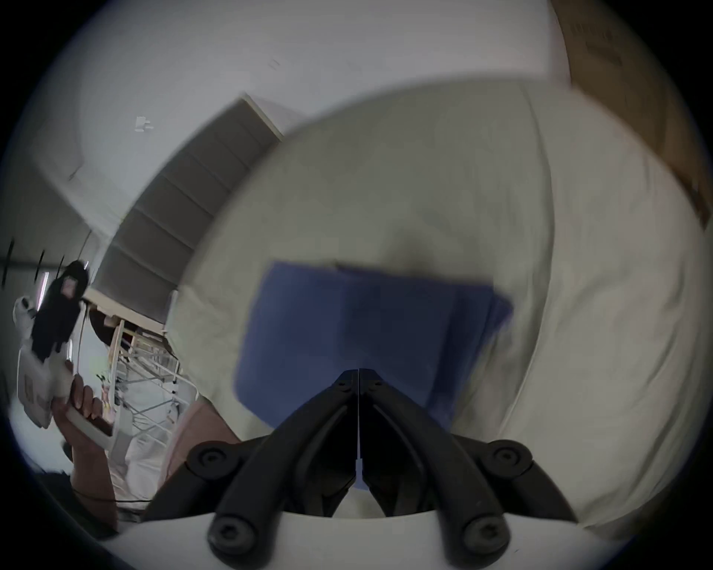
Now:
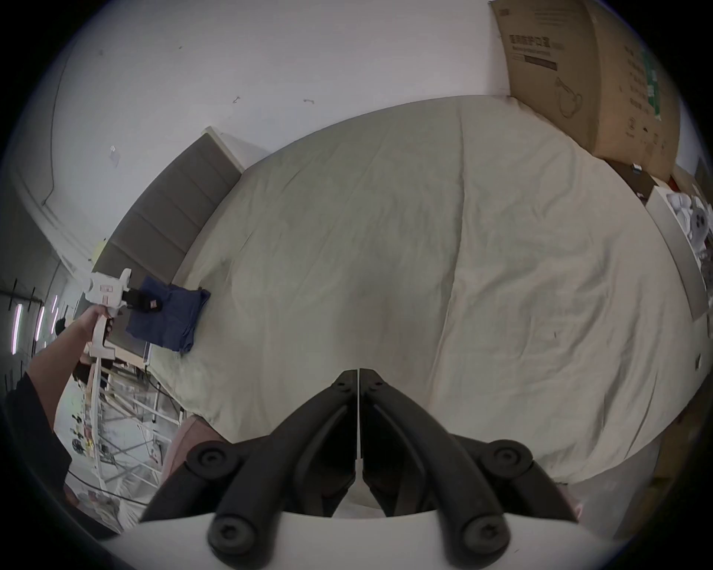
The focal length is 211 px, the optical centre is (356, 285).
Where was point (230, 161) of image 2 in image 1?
[266, 125]
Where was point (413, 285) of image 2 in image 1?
[497, 273]
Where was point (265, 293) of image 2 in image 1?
[296, 264]
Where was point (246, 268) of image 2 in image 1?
[275, 232]
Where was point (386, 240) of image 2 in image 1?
[459, 209]
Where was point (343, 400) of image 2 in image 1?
on the gripper
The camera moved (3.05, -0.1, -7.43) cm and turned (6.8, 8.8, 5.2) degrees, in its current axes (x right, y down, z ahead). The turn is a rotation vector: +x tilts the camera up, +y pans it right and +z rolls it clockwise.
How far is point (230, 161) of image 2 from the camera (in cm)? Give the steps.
In image 1: (266, 125)
Lens distortion: too large to triangulate
Depth by eye ≈ 95.8 cm
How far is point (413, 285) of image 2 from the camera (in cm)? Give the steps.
In image 1: (497, 273)
Lens distortion: too large to triangulate
Depth by eye ≈ 25.7 cm
